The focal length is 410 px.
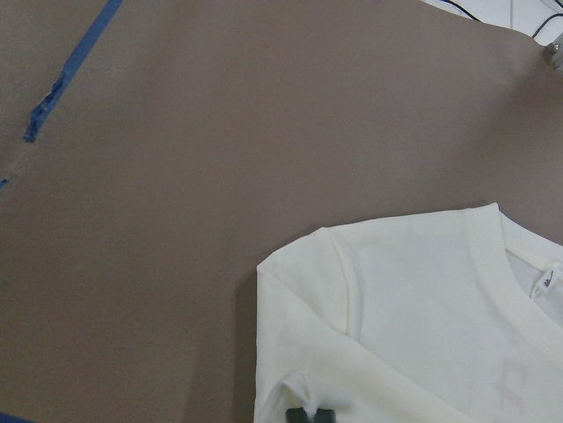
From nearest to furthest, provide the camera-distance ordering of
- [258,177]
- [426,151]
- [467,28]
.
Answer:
[258,177], [426,151], [467,28]

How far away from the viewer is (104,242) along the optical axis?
9.39 inches

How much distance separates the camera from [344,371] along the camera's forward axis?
0.214 m

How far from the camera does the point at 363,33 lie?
0.348 meters

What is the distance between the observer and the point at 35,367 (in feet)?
0.679

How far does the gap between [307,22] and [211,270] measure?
224mm

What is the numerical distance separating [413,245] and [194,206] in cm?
14.6

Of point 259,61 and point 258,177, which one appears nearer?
point 258,177

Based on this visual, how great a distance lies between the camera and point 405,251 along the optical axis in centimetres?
27.2

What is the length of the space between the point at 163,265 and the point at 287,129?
0.129 meters

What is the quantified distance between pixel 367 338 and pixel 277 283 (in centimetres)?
6.4

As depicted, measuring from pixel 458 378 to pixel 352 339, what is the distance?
0.248ft

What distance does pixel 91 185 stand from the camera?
0.822 feet

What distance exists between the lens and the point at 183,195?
0.851 ft

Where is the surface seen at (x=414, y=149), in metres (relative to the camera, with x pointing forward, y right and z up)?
(0.309, 0.100, 0.049)

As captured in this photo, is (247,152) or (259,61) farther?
(259,61)

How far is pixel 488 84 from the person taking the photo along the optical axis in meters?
0.353

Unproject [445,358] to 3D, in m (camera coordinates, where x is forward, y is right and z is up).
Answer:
(0.247, 0.099, -0.087)

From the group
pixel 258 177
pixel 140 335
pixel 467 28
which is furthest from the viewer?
pixel 467 28

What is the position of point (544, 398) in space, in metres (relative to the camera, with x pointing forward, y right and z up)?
(0.249, 0.161, -0.113)

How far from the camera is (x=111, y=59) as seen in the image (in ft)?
0.948

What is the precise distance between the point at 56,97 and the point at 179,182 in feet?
0.330
